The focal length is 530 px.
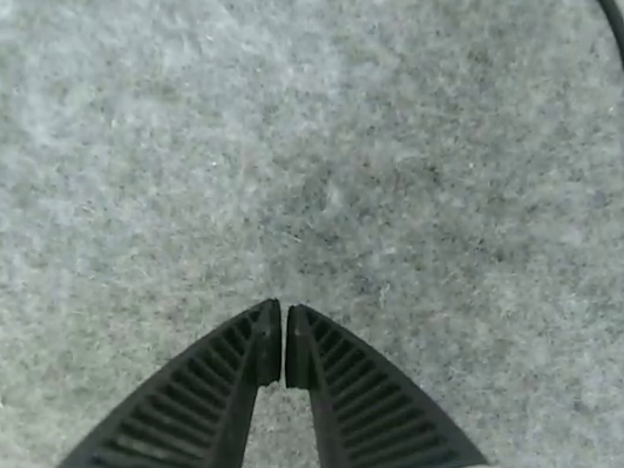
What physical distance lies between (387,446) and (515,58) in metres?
0.110

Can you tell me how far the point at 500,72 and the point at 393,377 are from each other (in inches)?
3.56

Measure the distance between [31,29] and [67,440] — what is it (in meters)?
0.108

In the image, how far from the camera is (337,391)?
0.334 feet

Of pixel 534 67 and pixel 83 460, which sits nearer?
pixel 83 460

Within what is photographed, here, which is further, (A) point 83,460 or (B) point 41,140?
(B) point 41,140

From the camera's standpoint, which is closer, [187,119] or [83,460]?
[83,460]

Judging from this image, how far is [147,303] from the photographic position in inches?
5.61

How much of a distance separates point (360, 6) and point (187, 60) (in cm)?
4.8

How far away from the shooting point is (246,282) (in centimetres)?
14.4

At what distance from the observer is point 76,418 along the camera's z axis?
0.143 m

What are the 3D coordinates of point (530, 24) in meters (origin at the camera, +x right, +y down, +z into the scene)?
(0.059, -0.057, 0.145)

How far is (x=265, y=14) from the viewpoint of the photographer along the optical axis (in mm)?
140

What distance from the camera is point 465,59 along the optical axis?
0.144 meters

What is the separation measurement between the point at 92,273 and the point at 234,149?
50mm

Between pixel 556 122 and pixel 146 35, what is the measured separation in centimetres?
11.3

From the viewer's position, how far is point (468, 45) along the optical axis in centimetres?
14.4

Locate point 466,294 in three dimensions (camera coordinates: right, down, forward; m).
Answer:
(0.043, 0.017, 0.149)

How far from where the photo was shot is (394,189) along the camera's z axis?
145mm

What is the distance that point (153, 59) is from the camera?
0.138 meters

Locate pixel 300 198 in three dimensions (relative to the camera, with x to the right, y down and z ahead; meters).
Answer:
(-0.003, -0.010, 0.144)
